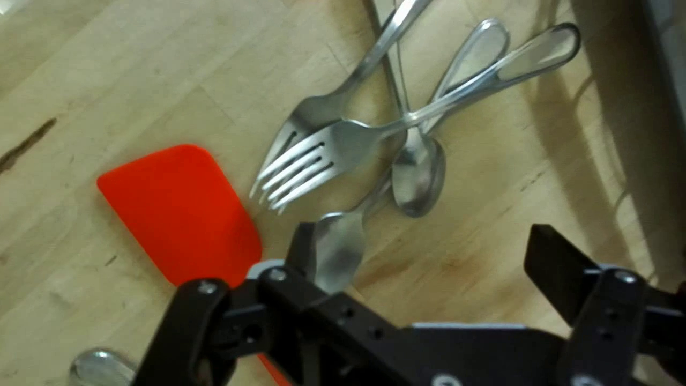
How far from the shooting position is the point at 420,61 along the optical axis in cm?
21.0

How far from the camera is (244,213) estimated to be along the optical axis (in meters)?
0.214

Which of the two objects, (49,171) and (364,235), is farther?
(364,235)

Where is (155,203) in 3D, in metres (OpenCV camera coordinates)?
(-0.097, 0.005, 0.200)

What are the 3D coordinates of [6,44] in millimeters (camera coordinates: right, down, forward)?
(-143, -63, 166)

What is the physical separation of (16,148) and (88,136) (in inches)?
1.21

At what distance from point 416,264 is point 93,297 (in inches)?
7.44

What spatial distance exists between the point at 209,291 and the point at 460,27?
18.2 cm

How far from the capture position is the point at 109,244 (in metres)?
0.207

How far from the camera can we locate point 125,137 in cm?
18.9

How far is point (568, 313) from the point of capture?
0.428 feet

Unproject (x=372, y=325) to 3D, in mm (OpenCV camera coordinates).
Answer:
(6, 29, 87)

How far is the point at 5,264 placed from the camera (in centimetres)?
19.9

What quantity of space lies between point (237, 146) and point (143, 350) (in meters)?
0.137

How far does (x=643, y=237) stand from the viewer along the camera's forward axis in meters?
0.296

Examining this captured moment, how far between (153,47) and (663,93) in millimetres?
301

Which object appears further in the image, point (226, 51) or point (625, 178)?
point (625, 178)

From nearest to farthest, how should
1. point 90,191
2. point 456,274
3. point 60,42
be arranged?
point 60,42
point 90,191
point 456,274

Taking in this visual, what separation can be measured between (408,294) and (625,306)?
0.177 metres

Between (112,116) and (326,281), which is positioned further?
(326,281)

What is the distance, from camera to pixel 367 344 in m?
0.081

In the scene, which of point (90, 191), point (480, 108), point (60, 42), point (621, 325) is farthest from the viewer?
point (480, 108)

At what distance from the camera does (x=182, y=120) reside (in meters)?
0.193
